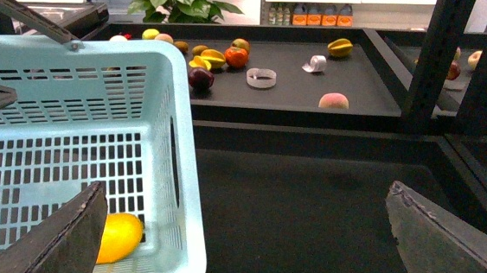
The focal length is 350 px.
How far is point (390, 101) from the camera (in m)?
1.015
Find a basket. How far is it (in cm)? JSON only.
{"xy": [101, 110], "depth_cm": 51.4}
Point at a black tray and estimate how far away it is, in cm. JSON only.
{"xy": [301, 242], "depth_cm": 61.7}
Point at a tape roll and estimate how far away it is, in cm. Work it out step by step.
Pixel: (259, 78)
Edges: (246, 78), (275, 78)
Apparent size = 275 - 246 = 29 px
Physical size ≈ 9.5 cm
Distance = focal length * physical size / apparent size = 350 * 9.5 / 29 = 114.7 cm
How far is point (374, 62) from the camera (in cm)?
121.4
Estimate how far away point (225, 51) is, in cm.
141.0
